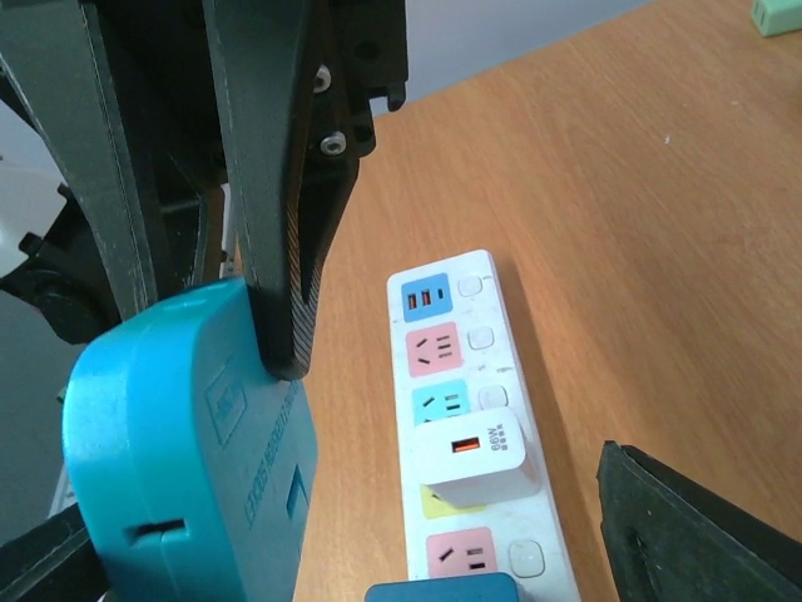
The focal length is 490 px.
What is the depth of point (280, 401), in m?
0.097
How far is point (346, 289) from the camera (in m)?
0.413
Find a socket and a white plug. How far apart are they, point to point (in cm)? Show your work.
Socket: at (458, 552), depth ~ 24.2 cm
White plug: at (469, 457), depth ~ 21.5 cm
Difference in the image plane ~ 5.6 cm
Depth difference = 24.2 - 21.5 = 2.7 cm
Distance = sqrt(difference in the image plane**2 + depth difference**2) = sqrt(5.6**2 + 2.7**2) = 6.2 cm
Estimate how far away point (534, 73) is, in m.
0.498
